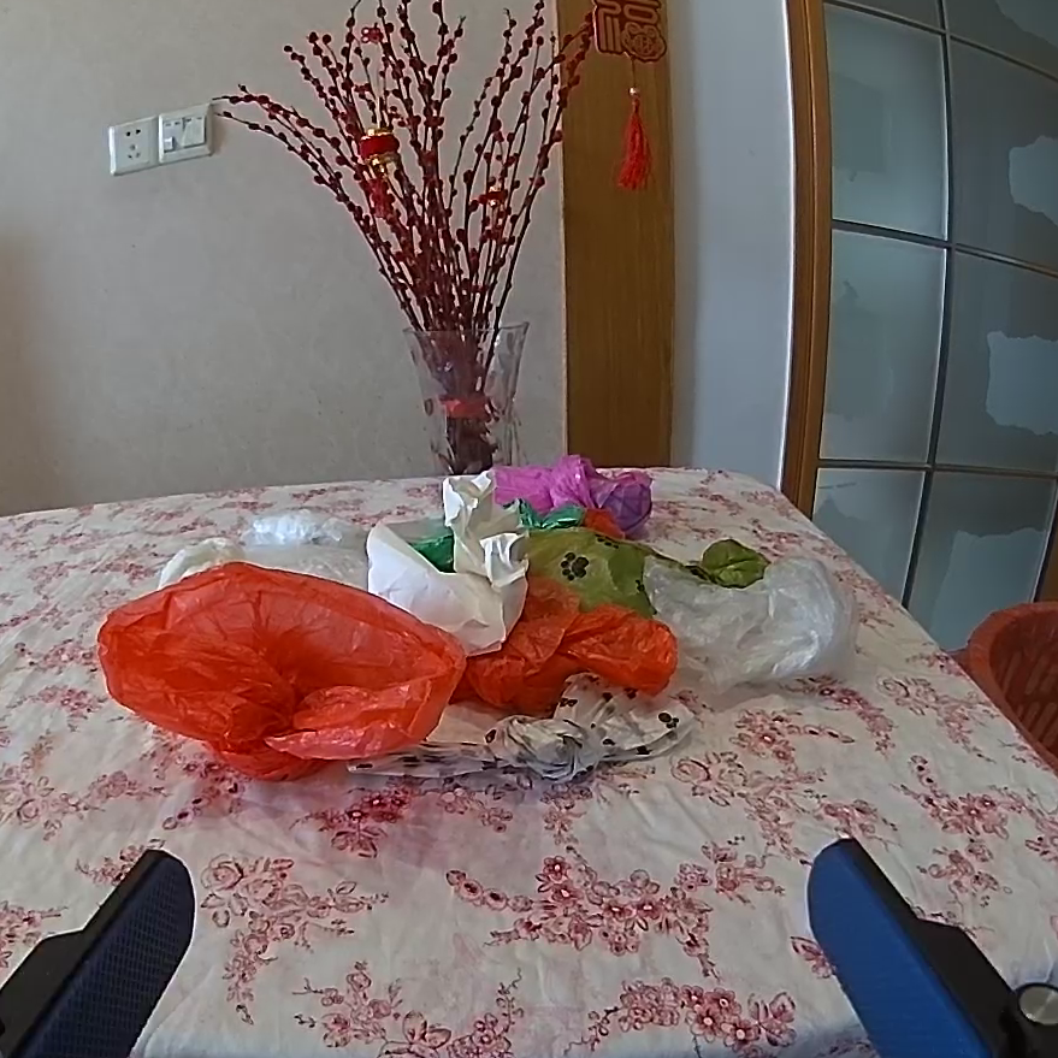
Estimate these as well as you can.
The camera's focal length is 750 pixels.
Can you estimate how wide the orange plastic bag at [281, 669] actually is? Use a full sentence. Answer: The real width of the orange plastic bag at [281, 669] is roughly 8.7 centimetres.
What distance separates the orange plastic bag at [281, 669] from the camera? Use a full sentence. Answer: The camera is separated from the orange plastic bag at [281, 669] by 31.0 centimetres.
